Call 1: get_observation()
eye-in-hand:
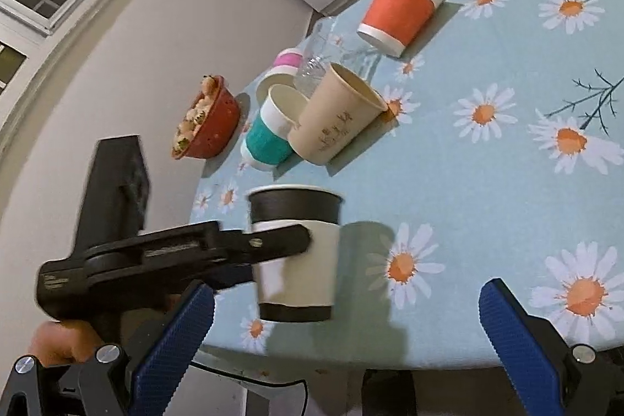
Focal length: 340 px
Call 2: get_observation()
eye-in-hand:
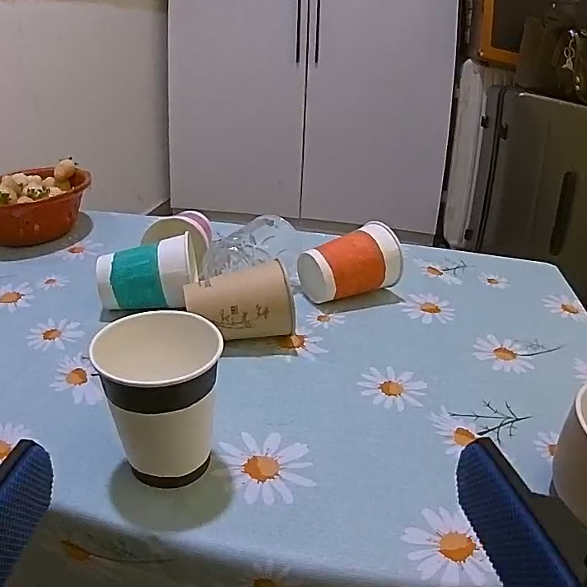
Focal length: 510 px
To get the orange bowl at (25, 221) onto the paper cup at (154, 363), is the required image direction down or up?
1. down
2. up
1. down
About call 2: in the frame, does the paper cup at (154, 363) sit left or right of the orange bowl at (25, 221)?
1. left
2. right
2. right
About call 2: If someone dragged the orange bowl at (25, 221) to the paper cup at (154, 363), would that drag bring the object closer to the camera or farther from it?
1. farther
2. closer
2. closer
